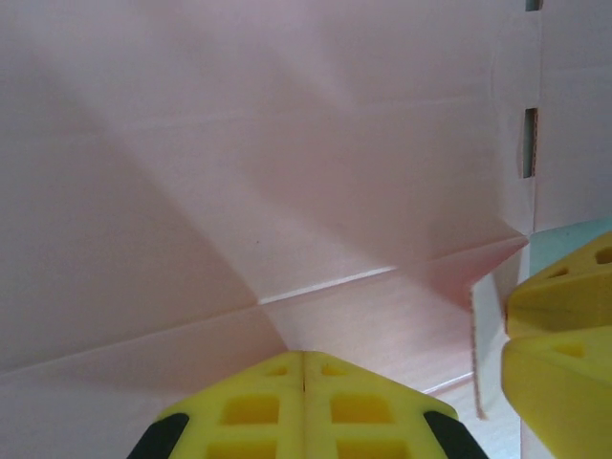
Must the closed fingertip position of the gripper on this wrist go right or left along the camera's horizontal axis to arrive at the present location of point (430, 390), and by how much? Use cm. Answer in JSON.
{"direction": "right", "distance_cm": 3.9}

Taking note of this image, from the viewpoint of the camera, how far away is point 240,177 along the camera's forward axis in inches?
3.29

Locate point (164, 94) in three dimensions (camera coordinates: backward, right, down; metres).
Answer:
(-0.076, -0.027, -0.028)

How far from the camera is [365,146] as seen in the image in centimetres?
9.3

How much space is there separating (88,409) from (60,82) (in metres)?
0.067

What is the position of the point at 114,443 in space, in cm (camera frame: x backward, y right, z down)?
(-8.3, -4.1, 4.7)

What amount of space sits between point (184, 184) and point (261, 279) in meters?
0.028

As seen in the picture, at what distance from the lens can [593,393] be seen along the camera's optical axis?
0.211 ft

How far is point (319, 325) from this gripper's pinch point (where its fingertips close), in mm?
12

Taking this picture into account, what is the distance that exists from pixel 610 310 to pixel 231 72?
0.346 ft

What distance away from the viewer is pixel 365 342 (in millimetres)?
102

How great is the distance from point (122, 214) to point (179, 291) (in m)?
0.020

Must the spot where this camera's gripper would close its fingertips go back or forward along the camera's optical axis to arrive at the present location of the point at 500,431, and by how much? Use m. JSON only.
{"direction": "forward", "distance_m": 0.033}

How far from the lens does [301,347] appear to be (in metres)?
0.095

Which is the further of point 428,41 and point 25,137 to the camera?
point 428,41

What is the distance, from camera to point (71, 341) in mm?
77

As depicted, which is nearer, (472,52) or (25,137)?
(25,137)

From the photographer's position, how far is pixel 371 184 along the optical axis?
0.095m

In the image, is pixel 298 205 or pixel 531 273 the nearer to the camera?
pixel 298 205

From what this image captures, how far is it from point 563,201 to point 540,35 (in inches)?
2.01

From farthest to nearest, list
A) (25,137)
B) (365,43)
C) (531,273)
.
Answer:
(531,273) > (365,43) > (25,137)

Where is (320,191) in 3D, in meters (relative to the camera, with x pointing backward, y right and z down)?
(-0.091, 0.005, -0.009)

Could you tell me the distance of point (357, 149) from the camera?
9.2cm

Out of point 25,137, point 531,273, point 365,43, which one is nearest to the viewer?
point 25,137

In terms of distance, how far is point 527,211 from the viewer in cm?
11.5

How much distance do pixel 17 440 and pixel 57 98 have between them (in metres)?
0.069

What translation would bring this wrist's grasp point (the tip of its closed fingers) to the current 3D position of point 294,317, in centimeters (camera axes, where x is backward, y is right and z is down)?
(0.0, -0.2, -1.4)
